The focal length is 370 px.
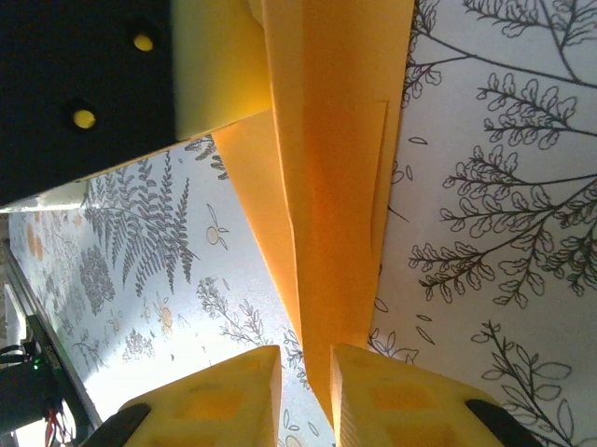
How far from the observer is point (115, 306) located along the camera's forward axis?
0.25m

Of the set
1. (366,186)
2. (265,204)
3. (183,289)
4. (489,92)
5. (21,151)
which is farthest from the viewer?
(183,289)

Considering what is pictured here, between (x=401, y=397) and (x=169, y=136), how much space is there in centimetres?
6.7

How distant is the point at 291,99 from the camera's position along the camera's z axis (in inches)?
3.80

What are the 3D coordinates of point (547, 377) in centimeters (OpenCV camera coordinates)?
(5.1, 3.2, 7.5)

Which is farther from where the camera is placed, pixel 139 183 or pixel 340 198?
pixel 139 183

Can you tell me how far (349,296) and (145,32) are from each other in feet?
0.26

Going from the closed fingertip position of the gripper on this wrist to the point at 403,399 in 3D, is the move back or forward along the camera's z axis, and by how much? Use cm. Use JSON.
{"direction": "back", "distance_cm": 2.2}

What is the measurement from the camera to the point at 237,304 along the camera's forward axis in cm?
14.8

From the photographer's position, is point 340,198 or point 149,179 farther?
point 149,179

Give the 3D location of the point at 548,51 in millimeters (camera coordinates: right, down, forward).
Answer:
(48, -33, 70)

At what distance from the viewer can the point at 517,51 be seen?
7.3 cm

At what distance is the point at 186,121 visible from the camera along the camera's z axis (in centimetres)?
6.7

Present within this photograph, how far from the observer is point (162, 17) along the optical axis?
6.2cm

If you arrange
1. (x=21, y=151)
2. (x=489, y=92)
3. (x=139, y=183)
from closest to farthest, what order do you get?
(x=21, y=151), (x=489, y=92), (x=139, y=183)

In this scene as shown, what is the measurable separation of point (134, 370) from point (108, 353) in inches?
1.86

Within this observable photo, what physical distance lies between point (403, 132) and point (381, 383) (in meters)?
0.06

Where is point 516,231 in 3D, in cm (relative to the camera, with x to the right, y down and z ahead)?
(4.5, 0.2, 7.6)

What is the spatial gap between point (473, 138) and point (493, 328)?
1.69 inches

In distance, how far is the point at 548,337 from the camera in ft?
0.24

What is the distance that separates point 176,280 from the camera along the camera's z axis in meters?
0.18

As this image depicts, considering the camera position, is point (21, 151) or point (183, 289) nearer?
point (21, 151)

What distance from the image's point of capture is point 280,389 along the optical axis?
0.09m

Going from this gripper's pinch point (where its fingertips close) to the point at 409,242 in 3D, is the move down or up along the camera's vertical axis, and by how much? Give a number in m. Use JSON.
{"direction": "up", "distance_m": 0.031}

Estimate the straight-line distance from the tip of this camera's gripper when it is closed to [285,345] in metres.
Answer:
0.04

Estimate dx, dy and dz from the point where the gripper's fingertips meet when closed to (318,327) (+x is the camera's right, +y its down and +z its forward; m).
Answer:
(0.004, -0.005, 0.013)
